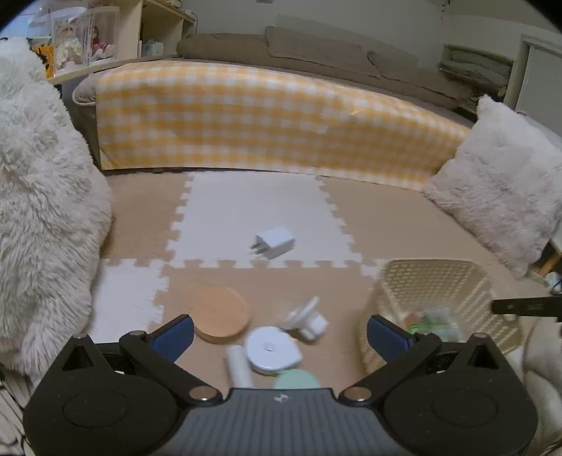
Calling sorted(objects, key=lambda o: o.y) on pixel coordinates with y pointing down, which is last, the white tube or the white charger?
The white tube.
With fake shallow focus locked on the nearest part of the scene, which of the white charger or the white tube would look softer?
The white charger.
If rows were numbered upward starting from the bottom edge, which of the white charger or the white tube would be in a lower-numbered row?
The white tube.
